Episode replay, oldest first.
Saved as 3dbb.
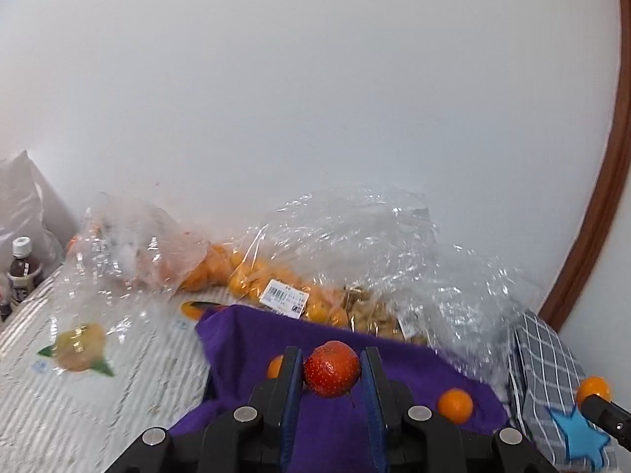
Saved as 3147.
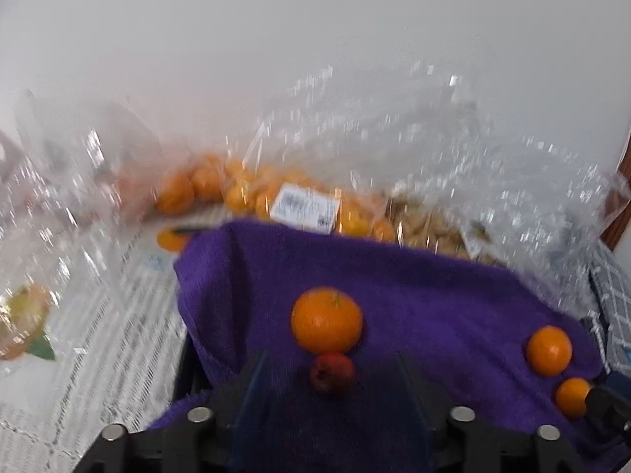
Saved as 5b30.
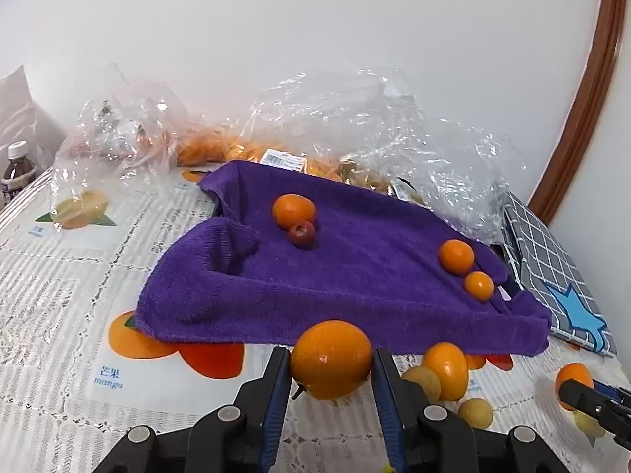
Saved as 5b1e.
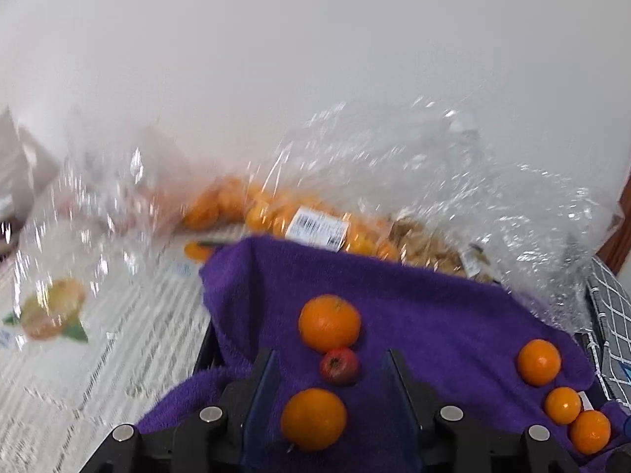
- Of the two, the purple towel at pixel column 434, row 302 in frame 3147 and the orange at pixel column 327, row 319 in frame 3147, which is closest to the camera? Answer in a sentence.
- Comparing how far the purple towel at pixel column 434, row 302 in frame 3147 and the orange at pixel column 327, row 319 in frame 3147 are from the camera, the nearer is the orange.
